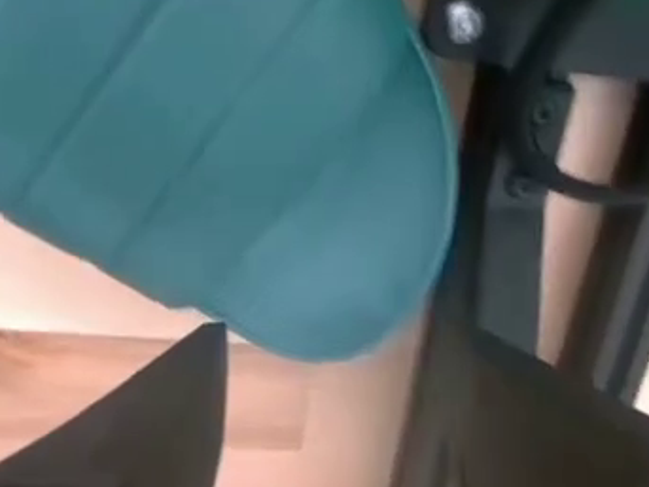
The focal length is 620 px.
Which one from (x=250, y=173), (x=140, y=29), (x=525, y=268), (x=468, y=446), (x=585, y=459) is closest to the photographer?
(x=585, y=459)

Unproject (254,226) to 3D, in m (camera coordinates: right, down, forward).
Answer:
(-0.018, -0.004, 0.158)

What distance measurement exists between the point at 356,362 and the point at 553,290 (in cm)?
7.2

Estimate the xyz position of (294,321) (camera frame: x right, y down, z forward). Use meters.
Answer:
(-0.009, 0.022, 0.174)

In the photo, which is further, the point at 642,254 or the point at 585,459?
the point at 642,254

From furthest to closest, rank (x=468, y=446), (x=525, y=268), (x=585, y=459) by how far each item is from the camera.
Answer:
(x=525, y=268) > (x=468, y=446) > (x=585, y=459)

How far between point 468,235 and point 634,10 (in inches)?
2.82

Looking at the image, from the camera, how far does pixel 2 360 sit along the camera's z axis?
0.21 metres

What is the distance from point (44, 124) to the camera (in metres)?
0.13

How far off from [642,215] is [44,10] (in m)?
0.18

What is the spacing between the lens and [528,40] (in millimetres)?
161

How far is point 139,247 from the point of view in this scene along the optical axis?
0.496ft

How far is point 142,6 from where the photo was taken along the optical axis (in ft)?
0.42

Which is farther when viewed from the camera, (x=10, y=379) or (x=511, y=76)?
(x=10, y=379)

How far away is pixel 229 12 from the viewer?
13.4cm

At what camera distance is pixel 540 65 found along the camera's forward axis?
160 mm

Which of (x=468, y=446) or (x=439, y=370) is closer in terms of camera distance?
(x=468, y=446)

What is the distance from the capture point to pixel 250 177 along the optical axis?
0.15 meters

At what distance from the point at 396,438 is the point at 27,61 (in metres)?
0.18

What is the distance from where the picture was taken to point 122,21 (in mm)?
129

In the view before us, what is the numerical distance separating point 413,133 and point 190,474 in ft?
0.36

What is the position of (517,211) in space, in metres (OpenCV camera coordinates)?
(0.055, -0.009, 0.182)

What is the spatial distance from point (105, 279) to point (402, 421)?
119 millimetres
